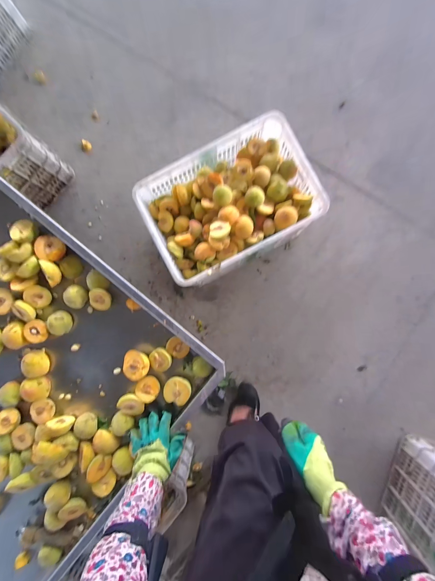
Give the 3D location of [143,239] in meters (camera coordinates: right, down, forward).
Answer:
(-0.340, -0.234, 1.103)

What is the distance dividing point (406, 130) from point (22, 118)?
170.3 centimetres

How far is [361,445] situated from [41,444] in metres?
1.114

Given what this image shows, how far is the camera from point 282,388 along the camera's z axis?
1009mm

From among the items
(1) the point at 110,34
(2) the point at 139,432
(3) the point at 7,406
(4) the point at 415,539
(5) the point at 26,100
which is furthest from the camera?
(5) the point at 26,100

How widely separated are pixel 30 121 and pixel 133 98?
21.11 inches

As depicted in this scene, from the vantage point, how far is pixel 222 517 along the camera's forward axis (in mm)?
374

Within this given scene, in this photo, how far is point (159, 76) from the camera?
1045 millimetres

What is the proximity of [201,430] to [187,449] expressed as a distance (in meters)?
0.106

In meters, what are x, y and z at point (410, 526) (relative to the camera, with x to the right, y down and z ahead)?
(0.670, 0.817, 0.835)

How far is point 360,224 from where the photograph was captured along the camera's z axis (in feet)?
3.263

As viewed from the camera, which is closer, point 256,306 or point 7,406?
point 7,406

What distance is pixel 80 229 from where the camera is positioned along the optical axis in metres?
1.018

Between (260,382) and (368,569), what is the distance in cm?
70.1

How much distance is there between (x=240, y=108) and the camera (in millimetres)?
1061

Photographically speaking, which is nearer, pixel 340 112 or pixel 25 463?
pixel 25 463

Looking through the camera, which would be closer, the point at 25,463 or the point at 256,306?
the point at 25,463

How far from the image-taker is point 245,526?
1.185 feet

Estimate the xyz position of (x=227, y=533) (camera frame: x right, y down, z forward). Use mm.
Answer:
(15, 364, 362)

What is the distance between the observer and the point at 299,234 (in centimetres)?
99.7

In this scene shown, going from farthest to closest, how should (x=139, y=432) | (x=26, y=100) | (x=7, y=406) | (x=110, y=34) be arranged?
(x=26, y=100) > (x=110, y=34) > (x=7, y=406) > (x=139, y=432)

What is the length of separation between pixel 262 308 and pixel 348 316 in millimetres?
351

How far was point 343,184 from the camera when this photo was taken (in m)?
1.000
